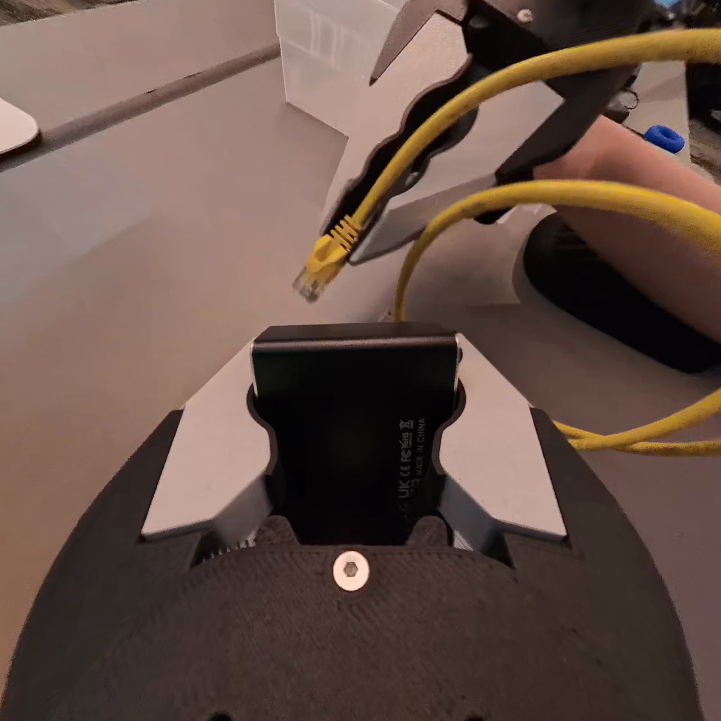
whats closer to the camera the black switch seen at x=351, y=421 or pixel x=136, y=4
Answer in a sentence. Looking at the black switch seen at x=351, y=421 and pixel x=136, y=4, what sits nearer the lens is the black switch seen at x=351, y=421.
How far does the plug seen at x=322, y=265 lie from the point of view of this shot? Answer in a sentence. The camera is separated from the plug seen at x=322, y=265 by 12.2 cm.
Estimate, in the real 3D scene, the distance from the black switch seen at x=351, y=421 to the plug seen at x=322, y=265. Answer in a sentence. The distance separating the black switch seen at x=351, y=421 and the plug seen at x=322, y=265 is roughly 6.4 cm.
